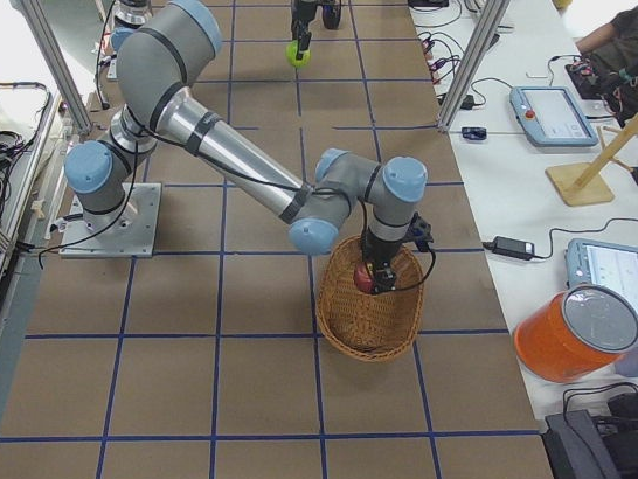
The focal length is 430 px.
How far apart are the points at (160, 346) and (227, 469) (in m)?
0.325
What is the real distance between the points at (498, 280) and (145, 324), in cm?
97.7
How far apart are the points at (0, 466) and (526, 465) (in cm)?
111.6
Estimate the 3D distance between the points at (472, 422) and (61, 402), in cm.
92.7
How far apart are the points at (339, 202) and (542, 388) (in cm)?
76.4
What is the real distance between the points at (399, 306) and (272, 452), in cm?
46.5
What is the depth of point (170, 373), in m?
1.021
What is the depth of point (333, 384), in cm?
100.3
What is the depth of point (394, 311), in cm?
107.6
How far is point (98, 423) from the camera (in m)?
0.961
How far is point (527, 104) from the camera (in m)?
1.545
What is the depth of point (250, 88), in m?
1.523
